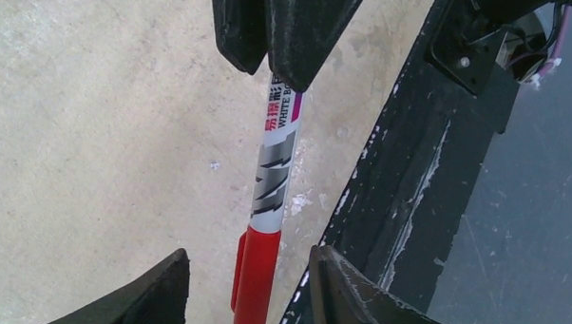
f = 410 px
The red cap seen at (257,282) sits 12.5 centimeters from the camera.
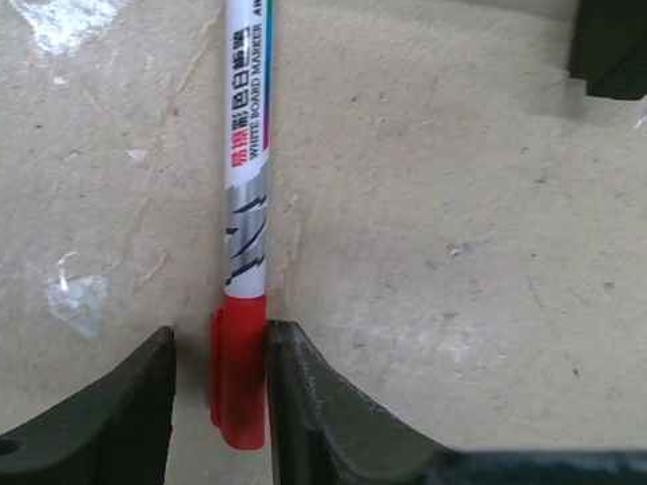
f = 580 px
The red cap seen at (243,373) sits 14.1 centimeters from the camera.
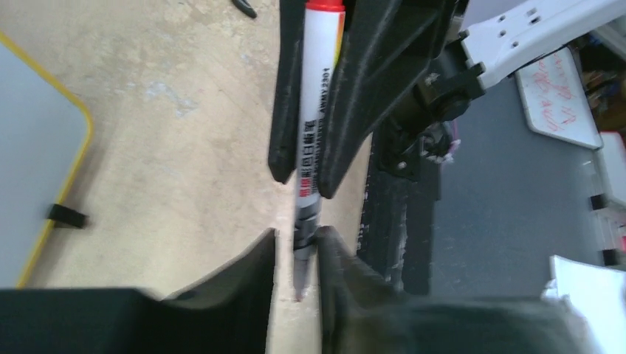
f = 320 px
The white marker seen at (309,110) sits 9.6 centimeters from the camera.
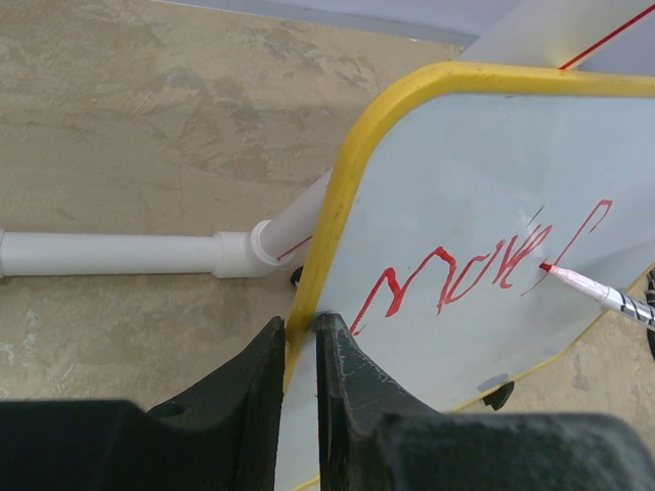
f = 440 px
The lettering seen at (464,277) sits 18.3 centimeters from the camera.
